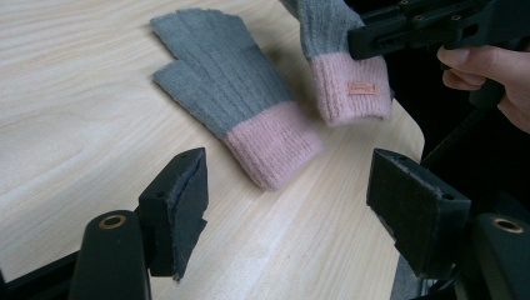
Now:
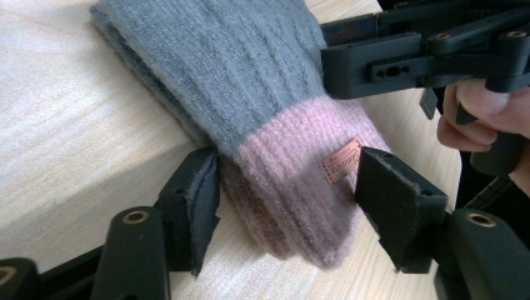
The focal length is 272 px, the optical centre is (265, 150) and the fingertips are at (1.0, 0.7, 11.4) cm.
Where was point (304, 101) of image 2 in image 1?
[273, 103]
